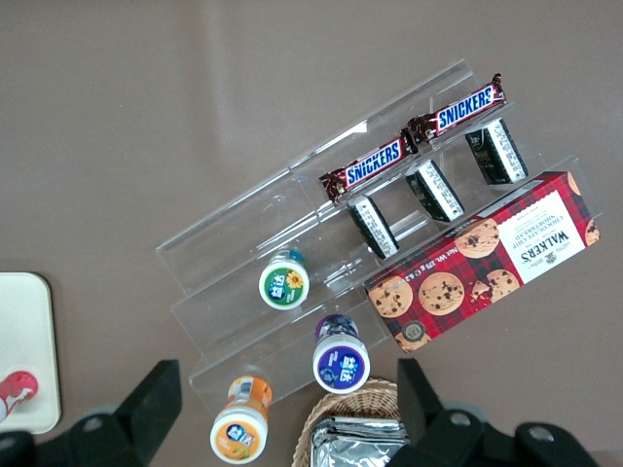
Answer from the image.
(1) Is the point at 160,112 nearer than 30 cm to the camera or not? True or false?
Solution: false
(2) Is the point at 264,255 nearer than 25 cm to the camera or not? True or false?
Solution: false
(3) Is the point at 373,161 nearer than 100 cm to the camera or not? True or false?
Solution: true
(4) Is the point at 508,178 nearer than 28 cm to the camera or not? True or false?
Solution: false
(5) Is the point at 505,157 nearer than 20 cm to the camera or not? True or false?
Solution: false
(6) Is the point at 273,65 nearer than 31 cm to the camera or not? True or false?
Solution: false
